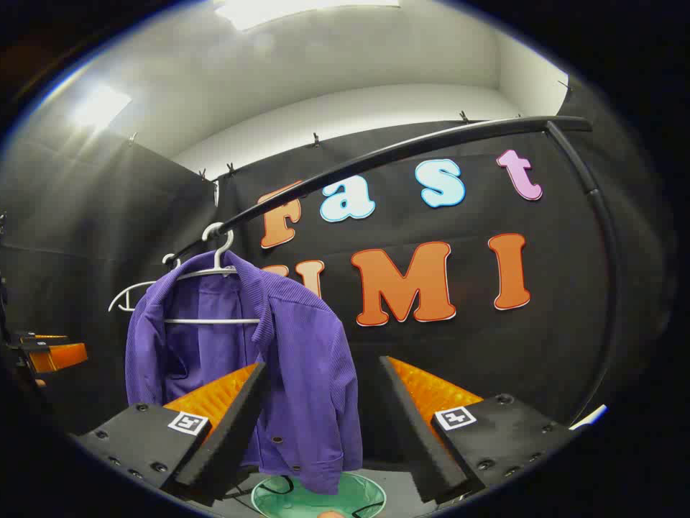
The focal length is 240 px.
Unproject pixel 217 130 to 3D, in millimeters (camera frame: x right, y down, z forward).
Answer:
(-1283, -1559, 1801)

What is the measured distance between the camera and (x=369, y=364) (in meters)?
0.79

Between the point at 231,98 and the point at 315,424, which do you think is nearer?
the point at 315,424

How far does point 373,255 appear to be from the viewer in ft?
2.79

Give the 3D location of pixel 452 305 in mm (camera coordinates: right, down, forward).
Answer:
(387, 182, 749)

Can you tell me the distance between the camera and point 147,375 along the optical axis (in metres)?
0.26

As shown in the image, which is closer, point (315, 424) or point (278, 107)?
point (315, 424)

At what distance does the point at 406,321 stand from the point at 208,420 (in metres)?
0.80

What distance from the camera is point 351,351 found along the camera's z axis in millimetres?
820

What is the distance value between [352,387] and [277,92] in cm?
241.6

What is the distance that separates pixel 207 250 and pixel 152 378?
26.58 inches

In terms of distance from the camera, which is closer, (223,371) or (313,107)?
(223,371)

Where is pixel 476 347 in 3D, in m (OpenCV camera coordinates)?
(0.497, 0.362, 0.699)

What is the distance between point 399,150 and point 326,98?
85.21 inches

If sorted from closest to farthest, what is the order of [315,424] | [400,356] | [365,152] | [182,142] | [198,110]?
[315,424]
[400,356]
[365,152]
[198,110]
[182,142]

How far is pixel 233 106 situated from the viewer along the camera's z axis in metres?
1.54

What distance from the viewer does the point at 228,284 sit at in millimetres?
379

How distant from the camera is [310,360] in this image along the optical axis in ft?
1.15

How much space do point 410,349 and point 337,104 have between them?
6.928 ft

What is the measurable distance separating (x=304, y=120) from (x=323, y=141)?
0.88 m

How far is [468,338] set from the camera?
715 millimetres

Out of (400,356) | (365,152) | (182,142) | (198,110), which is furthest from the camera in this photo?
(182,142)

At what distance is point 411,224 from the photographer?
846mm
